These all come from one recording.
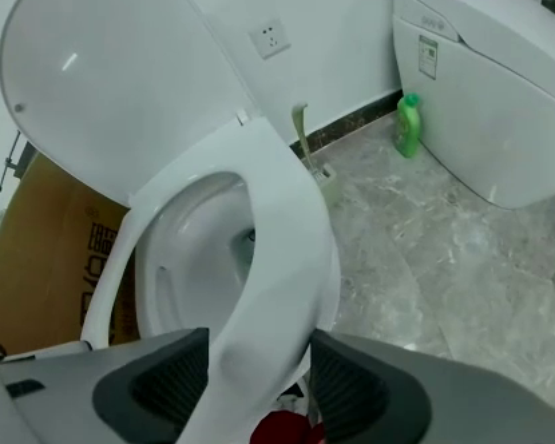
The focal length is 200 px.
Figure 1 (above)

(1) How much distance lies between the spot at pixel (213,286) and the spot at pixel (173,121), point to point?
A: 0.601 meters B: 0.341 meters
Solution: B
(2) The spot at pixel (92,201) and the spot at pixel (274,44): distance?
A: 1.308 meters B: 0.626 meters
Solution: B
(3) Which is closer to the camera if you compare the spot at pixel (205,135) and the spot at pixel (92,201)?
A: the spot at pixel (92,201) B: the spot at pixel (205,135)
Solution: B
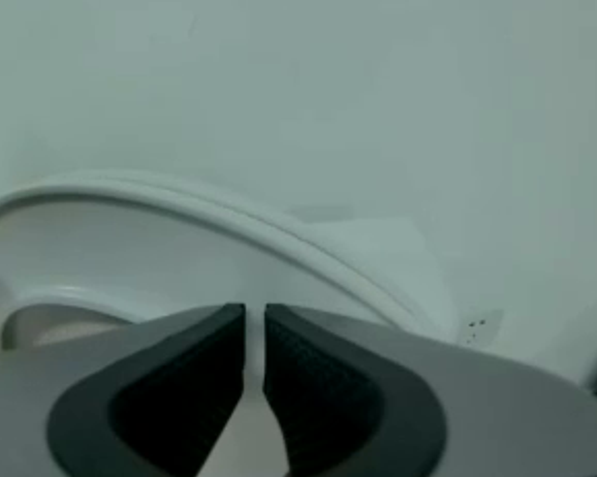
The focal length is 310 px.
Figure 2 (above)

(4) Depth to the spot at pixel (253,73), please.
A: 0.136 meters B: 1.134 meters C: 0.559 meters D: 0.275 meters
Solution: D
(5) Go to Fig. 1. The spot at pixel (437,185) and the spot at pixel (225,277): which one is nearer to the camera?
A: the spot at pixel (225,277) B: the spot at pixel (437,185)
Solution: A
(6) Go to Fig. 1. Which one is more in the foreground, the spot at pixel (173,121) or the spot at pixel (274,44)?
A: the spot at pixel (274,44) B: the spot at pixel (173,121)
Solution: B
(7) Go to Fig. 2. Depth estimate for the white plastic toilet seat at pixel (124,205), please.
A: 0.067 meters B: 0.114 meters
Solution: B
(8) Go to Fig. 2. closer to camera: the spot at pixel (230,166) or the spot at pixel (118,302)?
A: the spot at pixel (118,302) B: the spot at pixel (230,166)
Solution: A
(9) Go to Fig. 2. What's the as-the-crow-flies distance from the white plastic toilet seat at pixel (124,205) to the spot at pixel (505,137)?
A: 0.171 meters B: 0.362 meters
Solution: B
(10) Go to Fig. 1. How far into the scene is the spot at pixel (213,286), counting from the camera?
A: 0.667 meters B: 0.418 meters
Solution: B
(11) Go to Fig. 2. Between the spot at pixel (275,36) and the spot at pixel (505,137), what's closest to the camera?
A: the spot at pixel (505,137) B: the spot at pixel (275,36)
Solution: B
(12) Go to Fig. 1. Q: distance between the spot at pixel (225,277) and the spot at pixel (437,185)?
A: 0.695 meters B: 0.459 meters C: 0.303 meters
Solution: A
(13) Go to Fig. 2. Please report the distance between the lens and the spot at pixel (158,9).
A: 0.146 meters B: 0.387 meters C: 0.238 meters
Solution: C
